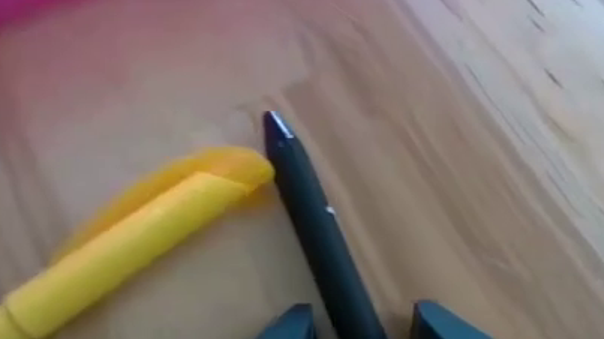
Q: If a person described the yellow pen at column 108, row 252 as being to the left of the black pen at column 339, row 288 here, did they get it right?
A: Yes
Q: For the yellow pen at column 108, row 252 to be deleted by the crop, which half of the frame should be trimmed off, left or right?
A: Left
